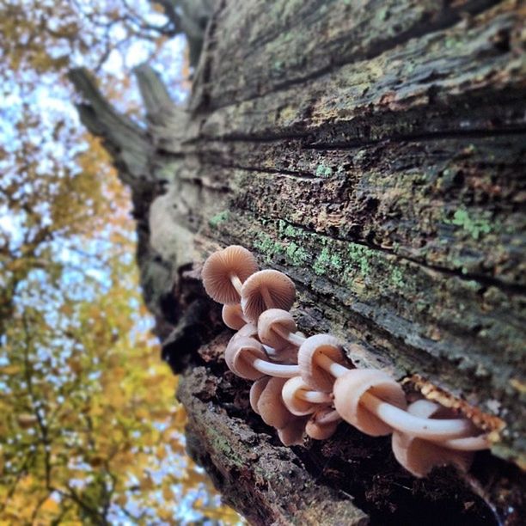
(1) Please tell me the depth of the mushroom cap at (424, 449) as seen from the camera.
(a) 2791 millimeters (b) 606 millimeters (c) 1301 millimeters (d) 282 millimeters
Solution: d
(2) Please tell me the depth of pixel (314, 204) as seen from the camera.
(a) 370 millimeters (b) 791 millimeters
Solution: a
(3) Please tell me the depth of the mushroom at (387, 408) as seen from the camera.
(a) 145 millimeters (b) 284 millimeters
Solution: b
